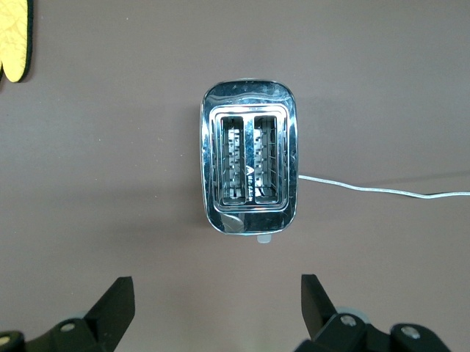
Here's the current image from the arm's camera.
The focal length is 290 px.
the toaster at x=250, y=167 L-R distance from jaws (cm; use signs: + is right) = +3.6
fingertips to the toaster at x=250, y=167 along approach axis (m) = 0.300
